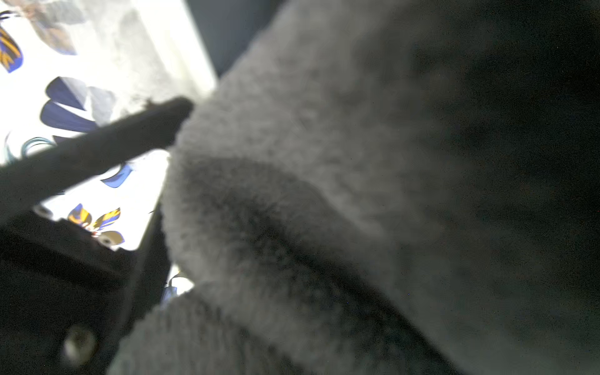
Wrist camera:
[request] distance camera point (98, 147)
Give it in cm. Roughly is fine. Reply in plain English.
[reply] The depth of point (98, 147) is 7cm.
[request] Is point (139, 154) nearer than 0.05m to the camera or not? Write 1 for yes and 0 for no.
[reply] 0
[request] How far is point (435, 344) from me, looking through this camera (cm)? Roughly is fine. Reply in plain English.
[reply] Along the camera's viewing axis, point (435, 344) is 5cm out.
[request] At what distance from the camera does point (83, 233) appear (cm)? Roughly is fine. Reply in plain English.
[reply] The camera sees point (83, 233) at a depth of 8cm.
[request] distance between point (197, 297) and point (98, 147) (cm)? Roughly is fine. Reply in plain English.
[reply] The real-world distance between point (197, 297) and point (98, 147) is approximately 6cm.
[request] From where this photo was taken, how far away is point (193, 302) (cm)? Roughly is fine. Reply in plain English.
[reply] Point (193, 302) sits 6cm from the camera.
